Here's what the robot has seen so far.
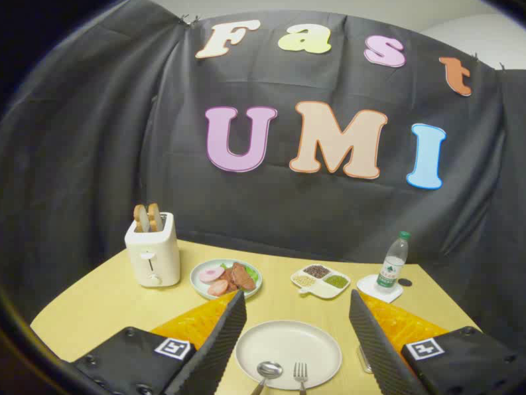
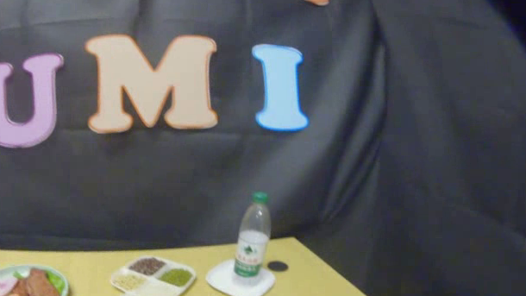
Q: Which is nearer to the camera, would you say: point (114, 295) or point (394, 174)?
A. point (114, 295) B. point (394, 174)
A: A
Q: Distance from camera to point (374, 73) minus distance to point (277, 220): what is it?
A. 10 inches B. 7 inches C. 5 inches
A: B
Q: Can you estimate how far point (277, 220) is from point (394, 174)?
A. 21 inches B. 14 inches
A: A
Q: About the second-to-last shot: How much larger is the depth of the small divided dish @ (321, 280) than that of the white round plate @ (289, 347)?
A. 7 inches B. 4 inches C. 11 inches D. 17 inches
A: C
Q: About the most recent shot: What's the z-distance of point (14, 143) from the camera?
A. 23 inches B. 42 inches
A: A
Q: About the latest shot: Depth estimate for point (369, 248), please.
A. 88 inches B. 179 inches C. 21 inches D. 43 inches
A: D
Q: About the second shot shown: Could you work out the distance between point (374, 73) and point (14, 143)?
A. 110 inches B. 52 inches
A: B
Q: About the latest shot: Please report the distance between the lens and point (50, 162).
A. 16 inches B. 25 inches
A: B
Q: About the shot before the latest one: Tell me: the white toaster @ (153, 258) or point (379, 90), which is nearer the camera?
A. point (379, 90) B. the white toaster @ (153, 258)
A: B
